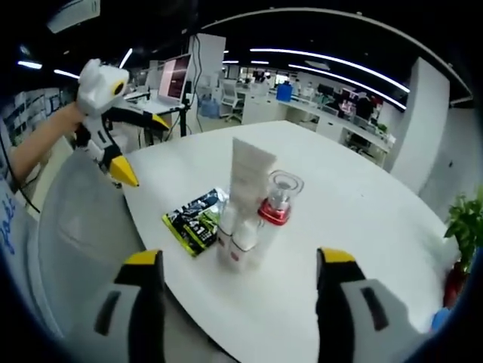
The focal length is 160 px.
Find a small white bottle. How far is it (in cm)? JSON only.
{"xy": [244, 240], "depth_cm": 17.8}
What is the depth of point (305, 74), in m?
4.257
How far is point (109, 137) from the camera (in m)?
0.163
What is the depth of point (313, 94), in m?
4.166
